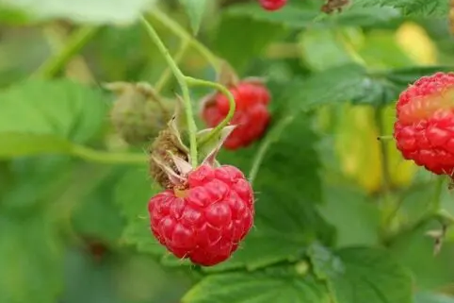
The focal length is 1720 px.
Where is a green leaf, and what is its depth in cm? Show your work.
Location: (354, 86)
Edge pixels: (290, 95), (446, 69)
Size in the image = sqrt((446 - 290)**2 + (95 - 69)**2) = 158 px
Physical size ~ 3.3 cm
Depth = focal length * physical size / size in the image = 1720 * 3.3 / 158 = 35.9 cm
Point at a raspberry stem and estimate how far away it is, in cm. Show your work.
Location: (182, 88)
Edge pixels: (144, 16), (197, 163)
Size in the image = sqrt((197 - 144)**2 + (163 - 16)**2) = 156 px
Physical size ~ 2.9 cm
Depth = focal length * physical size / size in the image = 1720 * 2.9 / 156 = 32.0 cm
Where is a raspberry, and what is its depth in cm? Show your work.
Location: (204, 214)
Edge pixels: (158, 241), (251, 186)
Size in the image = sqrt((251 - 158)**2 + (241 - 186)**2) = 108 px
Physical size ~ 1.9 cm
Depth = focal length * physical size / size in the image = 1720 * 1.9 / 108 = 30.3 cm
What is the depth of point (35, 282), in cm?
43.7
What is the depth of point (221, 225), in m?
0.306
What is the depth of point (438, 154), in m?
0.305
